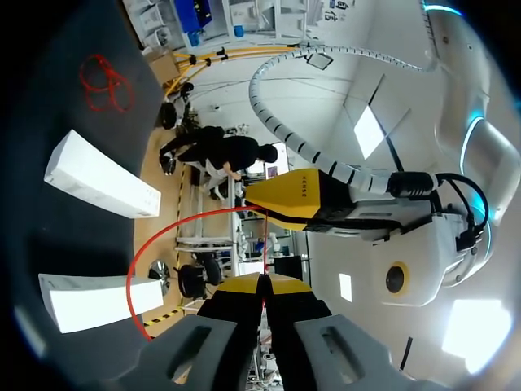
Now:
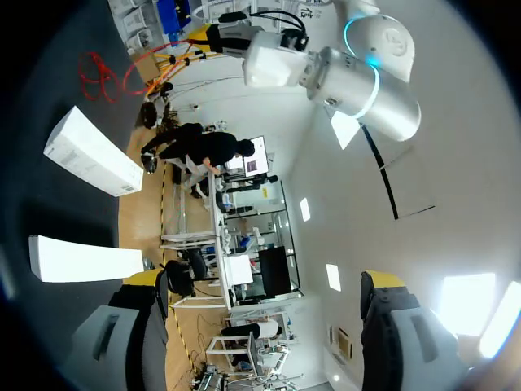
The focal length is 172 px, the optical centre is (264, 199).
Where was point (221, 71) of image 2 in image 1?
[243, 72]
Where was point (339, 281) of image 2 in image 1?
[351, 292]
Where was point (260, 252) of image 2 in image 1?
[275, 258]
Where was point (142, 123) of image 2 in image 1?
[161, 124]
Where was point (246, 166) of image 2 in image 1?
[266, 171]
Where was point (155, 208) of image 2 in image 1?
[171, 209]
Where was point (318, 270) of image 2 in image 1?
[331, 278]
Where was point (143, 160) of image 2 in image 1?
[162, 161]
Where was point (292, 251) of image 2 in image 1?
[306, 256]
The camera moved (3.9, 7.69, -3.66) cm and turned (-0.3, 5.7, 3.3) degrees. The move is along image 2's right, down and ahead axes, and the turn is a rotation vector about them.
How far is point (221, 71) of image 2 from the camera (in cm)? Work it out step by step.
Match in image 1: (243, 72)
Lens distortion: too large to triangulate
Estimated depth ≈ 186.0 cm
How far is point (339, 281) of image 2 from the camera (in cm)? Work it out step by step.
Match in image 1: (351, 292)
Lens distortion: too large to triangulate
Estimated depth ≈ 296.7 cm
